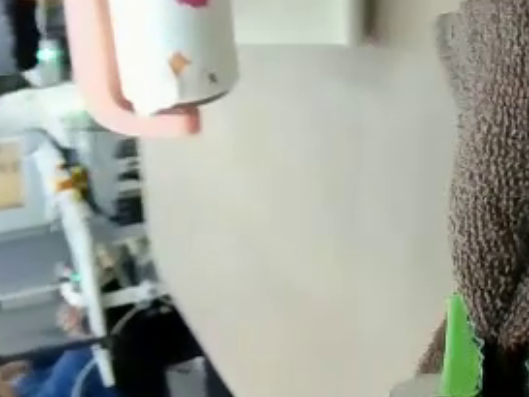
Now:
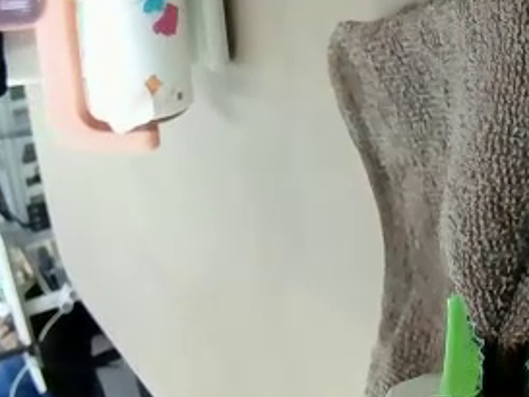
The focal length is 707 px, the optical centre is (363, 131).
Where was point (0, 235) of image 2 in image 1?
[85, 227]
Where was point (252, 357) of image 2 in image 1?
[352, 354]
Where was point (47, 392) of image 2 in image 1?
[114, 386]
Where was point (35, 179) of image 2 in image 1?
[130, 174]
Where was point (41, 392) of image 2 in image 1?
[108, 385]
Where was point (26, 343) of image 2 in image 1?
[98, 335]
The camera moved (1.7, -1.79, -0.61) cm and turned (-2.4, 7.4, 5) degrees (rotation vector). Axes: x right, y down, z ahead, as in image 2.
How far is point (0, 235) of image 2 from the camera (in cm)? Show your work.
In image 1: (85, 227)
Lens distortion: too large to triangulate
Depth: about 188.7 cm
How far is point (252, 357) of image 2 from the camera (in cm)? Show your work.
In image 1: (352, 354)
Lens distortion: too large to triangulate
Depth: about 36.2 cm
